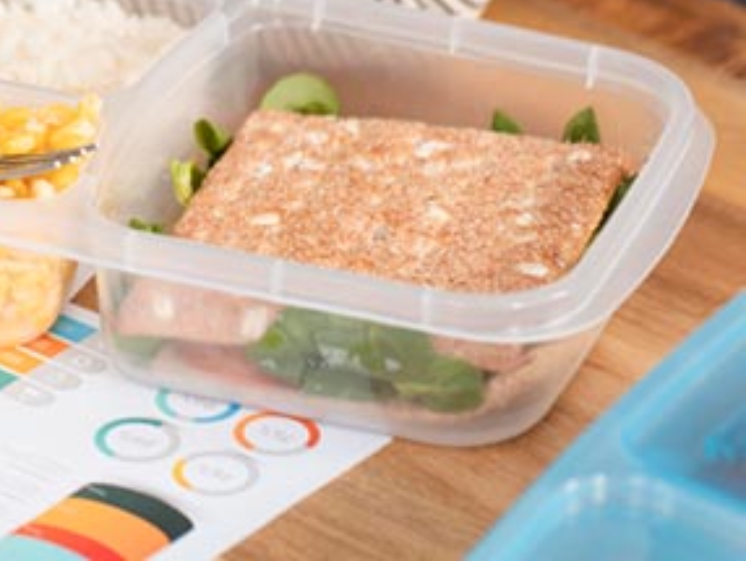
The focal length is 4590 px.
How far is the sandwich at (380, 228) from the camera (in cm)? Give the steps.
Endpoints: (175, 163), (604, 228)
Actual size ≈ 12.0 cm
Size in the image = sqrt((604 - 175)^2 + (228 - 163)^2) = 434 px
Distance from the camera = focal length * actual size / size in the image = 4590 * 12.0 / 434 = 126.9 cm
